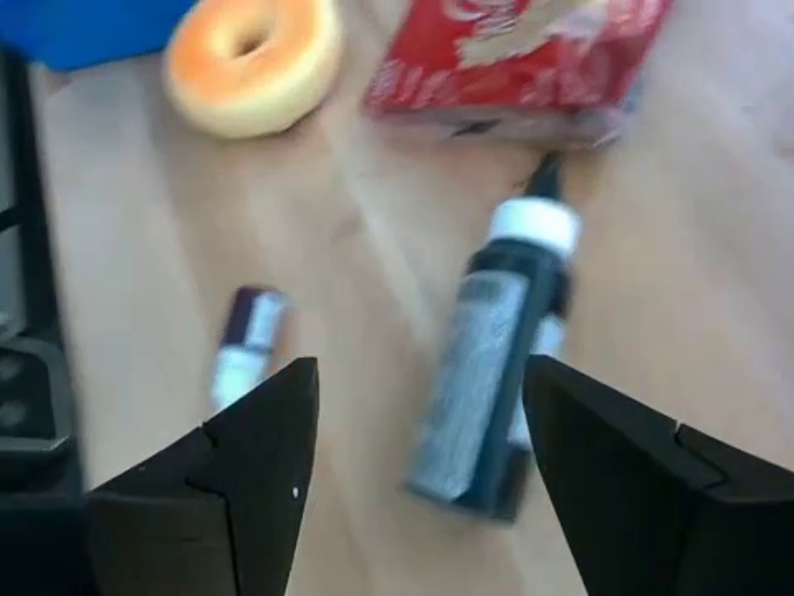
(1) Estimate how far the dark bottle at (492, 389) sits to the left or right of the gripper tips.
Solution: 2.0cm to the right
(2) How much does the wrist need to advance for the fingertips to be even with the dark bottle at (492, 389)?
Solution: 3.4cm
